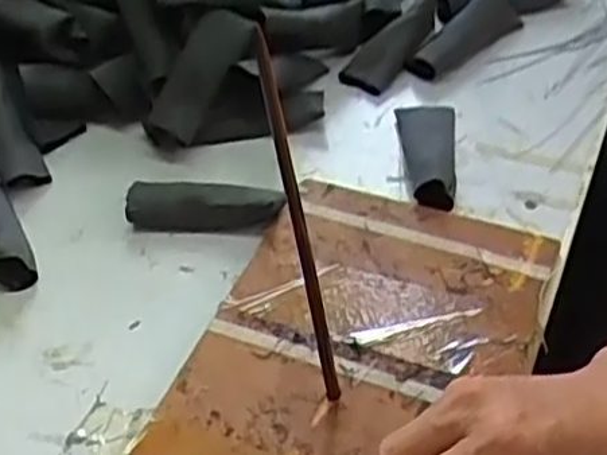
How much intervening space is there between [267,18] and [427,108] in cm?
13.3

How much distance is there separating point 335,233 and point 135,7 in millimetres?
233

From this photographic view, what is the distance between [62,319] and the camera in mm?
536

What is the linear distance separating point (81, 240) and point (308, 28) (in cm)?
23.2

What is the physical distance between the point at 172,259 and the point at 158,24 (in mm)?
165

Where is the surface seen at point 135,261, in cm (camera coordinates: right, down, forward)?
(-11.1, 2.3, 56.7)

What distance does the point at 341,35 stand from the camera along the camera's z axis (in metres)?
0.683

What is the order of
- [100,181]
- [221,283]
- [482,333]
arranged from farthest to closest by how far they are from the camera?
[100,181] → [221,283] → [482,333]

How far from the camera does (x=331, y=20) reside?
665mm

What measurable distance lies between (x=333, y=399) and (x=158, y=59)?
0.292 meters

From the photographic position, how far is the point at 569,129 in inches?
24.34

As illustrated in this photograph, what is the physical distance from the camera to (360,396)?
471mm

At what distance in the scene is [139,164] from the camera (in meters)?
0.614

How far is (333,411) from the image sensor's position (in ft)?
1.532

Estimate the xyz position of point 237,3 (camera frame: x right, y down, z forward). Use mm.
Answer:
(-49, -166, 636)

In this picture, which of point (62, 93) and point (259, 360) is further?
point (62, 93)

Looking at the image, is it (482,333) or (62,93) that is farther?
(62,93)

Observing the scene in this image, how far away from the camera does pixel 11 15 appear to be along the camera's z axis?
618 mm

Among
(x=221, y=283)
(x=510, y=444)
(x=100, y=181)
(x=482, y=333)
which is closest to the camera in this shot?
(x=510, y=444)

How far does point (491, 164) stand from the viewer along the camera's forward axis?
0.593 m

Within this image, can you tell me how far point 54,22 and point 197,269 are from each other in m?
0.225

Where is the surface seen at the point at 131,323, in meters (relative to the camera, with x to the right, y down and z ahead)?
(-0.107, 0.060, 0.534)

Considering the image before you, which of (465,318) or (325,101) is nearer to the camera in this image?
(465,318)
